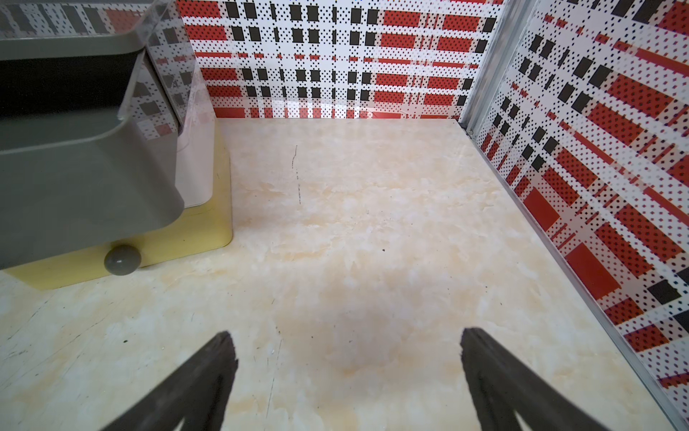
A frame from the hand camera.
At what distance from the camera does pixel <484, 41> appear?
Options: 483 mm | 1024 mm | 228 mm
483 mm
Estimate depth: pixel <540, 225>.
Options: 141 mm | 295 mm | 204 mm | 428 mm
428 mm
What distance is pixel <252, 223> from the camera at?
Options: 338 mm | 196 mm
338 mm
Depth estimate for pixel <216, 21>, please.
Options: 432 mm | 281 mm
432 mm
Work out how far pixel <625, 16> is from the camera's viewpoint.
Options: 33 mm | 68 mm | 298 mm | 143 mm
298 mm
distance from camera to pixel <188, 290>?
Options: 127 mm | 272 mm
272 mm
